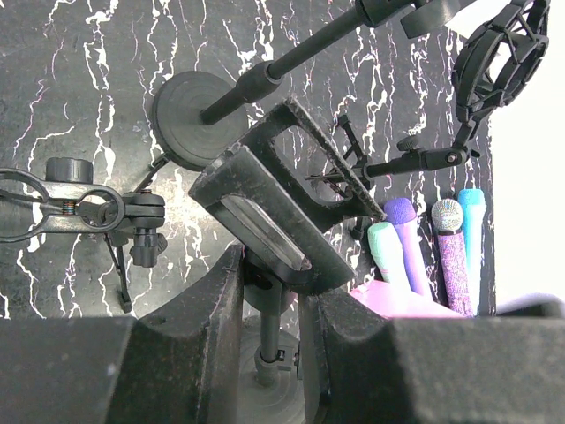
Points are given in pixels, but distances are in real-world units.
The spot at x=326, y=213 and the spot at x=151, y=332 sit about 8 cm from each other.
The spot at x=43, y=306 and the spot at x=38, y=80 sit about 20 cm from each other.
The spot at x=538, y=268 and the spot at x=113, y=115 sit about 80 cm from each other.
Along the camera's viewing axis, the spot at x=538, y=268 is 69 cm out.
Out of the spot at x=151, y=332 and the spot at x=113, y=115, closest to the camera is the spot at x=151, y=332.
The spot at x=43, y=306 has a depth from the camera of 30 cm.
The spot at x=317, y=185 appears at a camera distance of 47 cm.
The spot at x=326, y=213 sits 11 cm from the camera.
